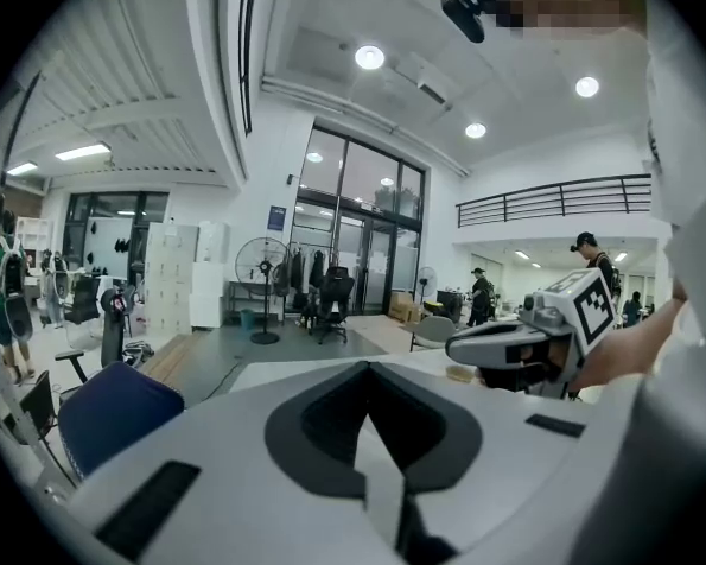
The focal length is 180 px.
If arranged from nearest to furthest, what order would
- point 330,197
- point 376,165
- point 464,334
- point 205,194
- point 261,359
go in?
point 464,334 → point 261,359 → point 205,194 → point 330,197 → point 376,165

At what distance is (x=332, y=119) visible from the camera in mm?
3244

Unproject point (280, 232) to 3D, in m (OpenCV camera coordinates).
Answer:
(-1.366, -0.940, 3.197)

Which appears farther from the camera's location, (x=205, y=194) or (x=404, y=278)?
(x=404, y=278)

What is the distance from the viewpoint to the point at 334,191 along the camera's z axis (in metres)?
3.823

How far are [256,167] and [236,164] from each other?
82.2 centimetres

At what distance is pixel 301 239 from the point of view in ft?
11.958

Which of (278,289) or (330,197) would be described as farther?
(330,197)

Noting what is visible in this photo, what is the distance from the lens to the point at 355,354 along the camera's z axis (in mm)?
2326

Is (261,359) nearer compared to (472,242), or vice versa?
(261,359)

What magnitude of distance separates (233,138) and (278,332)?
111.46 inches

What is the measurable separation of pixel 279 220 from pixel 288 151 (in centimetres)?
148.4

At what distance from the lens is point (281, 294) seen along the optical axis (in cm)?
312.8

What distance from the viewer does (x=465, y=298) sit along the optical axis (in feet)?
15.357

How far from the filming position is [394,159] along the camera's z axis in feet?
14.377

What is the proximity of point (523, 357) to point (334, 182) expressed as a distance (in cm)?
442.1

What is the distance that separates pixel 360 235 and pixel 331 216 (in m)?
0.815

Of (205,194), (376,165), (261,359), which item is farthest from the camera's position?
(376,165)

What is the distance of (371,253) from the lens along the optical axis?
4361mm

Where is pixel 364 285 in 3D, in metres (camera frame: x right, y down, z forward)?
(0.288, 0.074, 4.350)

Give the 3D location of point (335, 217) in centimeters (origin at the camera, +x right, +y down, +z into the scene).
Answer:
(-40.8, -144.8, 387.5)

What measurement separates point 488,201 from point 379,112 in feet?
12.639

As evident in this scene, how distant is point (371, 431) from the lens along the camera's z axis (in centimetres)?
37.4
